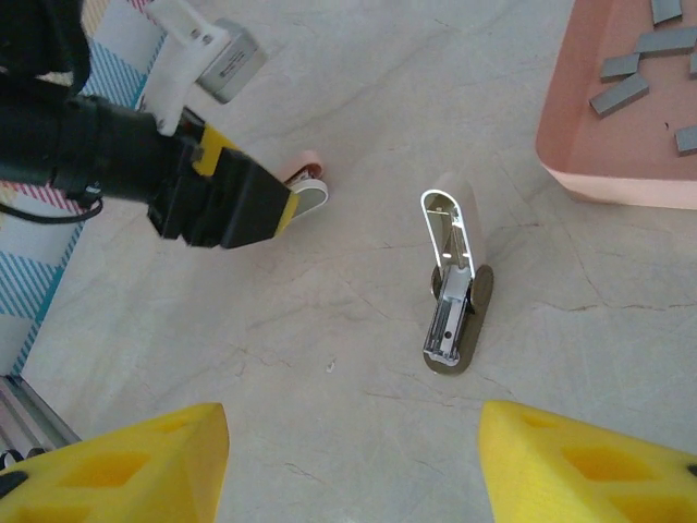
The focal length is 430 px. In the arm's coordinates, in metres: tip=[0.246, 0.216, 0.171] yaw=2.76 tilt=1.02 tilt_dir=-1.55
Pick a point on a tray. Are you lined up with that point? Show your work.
Tray: at (618, 158)
Where the gripper would land if it went straight down: (524, 445)
Error right in the image: about 0.077 m
Error up in the image: about 0.140 m
Image right, in the arm's axes = (cos(yaw), sin(yaw)) = (cos(2.76), sin(2.76)) = (-0.928, 0.372)
Image up, in the arm's axes = (-sin(yaw), cos(yaw)) = (-0.372, -0.928)
Move = error right * image right + error up * image up = 0.077 * (-0.928, 0.372) + 0.140 * (-0.372, -0.928) = (-0.124, -0.101) m
Target = tip + move = (0.246, 0.216) + (-0.124, -0.101) = (0.122, 0.115) m
Length of the move = sqrt((-0.124)^2 + (-0.101)^2) = 0.160 m
Lined up (within 0.02 m)? 0.160 >= 0.02, so no
